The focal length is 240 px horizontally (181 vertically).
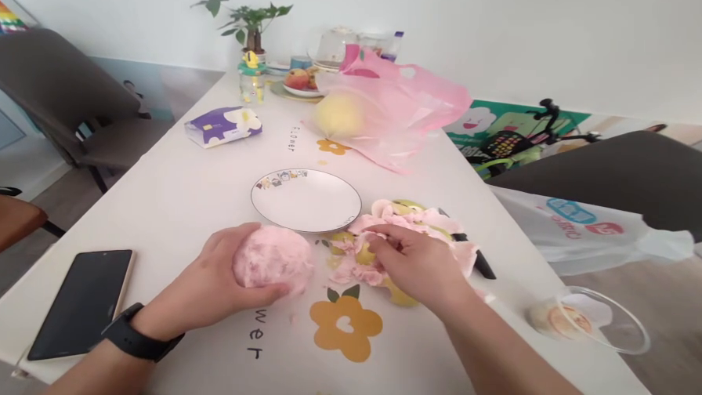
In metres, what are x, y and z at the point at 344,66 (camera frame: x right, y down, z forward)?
(-0.027, -0.462, 0.699)

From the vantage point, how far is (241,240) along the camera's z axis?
0.250 metres

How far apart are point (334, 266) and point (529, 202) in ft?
2.399

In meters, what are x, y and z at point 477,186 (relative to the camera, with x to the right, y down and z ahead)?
(0.285, -0.032, 0.690)

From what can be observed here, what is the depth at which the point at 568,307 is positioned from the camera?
40.8 centimetres

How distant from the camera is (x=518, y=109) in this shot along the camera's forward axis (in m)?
1.497

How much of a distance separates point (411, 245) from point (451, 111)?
0.408 m

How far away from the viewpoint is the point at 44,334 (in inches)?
6.93

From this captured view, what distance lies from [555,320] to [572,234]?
47.1 cm

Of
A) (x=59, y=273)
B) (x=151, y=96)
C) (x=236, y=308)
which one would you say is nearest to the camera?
(x=236, y=308)

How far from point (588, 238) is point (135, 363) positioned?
95.4cm

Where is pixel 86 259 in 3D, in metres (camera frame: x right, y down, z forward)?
(-0.366, 0.116, 0.250)

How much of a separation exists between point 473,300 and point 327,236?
0.223m

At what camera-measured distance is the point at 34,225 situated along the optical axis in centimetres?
51.1

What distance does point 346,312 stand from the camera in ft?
1.082

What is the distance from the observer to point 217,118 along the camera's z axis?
20.95 inches

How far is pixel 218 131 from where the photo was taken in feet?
1.737

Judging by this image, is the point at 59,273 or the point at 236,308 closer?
the point at 236,308

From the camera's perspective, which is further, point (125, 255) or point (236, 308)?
point (125, 255)

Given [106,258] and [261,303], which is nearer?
[261,303]

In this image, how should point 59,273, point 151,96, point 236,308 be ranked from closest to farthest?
point 236,308 → point 59,273 → point 151,96

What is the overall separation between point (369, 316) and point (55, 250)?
0.473 meters

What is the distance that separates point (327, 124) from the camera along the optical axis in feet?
2.115
